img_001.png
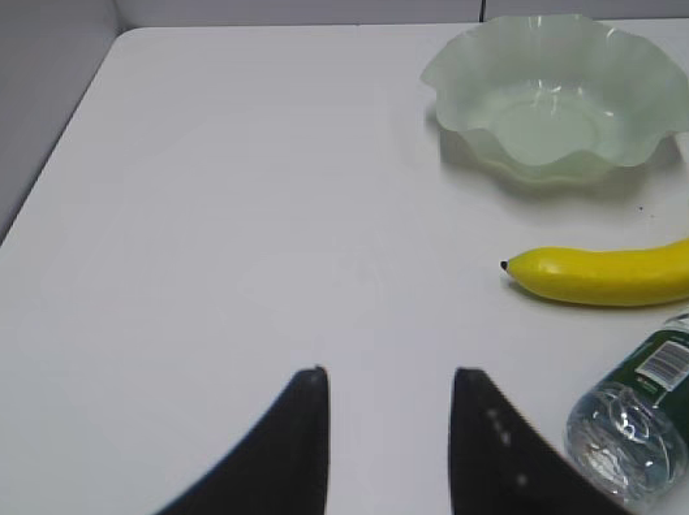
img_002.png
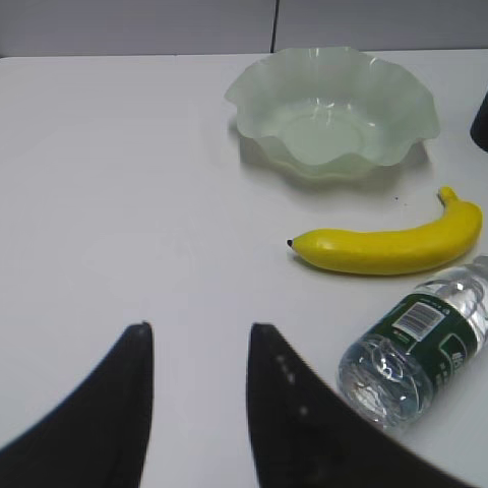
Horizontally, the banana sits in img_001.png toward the right.
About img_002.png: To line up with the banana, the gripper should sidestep right.
